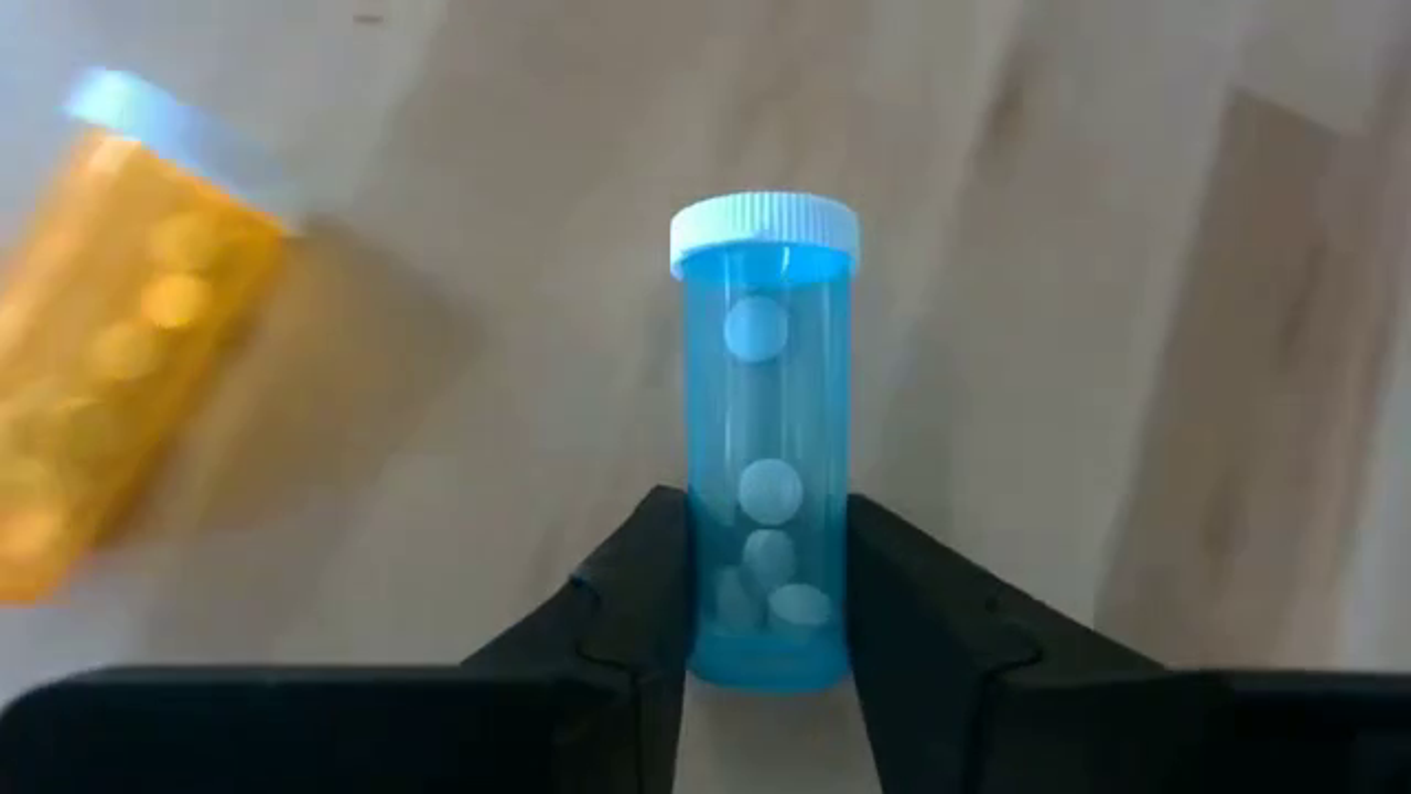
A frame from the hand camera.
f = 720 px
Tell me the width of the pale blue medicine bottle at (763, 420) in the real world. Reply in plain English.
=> Around 2.1 cm across.
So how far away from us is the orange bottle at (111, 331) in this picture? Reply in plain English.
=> About 9.1 cm from the camera.
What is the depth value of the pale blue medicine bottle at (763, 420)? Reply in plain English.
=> Its depth is about 8.9 cm.
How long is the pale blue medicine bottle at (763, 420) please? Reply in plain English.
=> My estimate is 6.1 cm.
